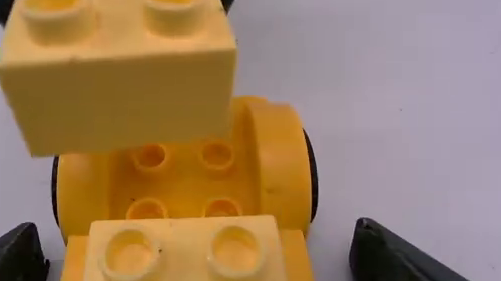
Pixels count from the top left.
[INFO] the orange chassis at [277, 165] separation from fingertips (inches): 1
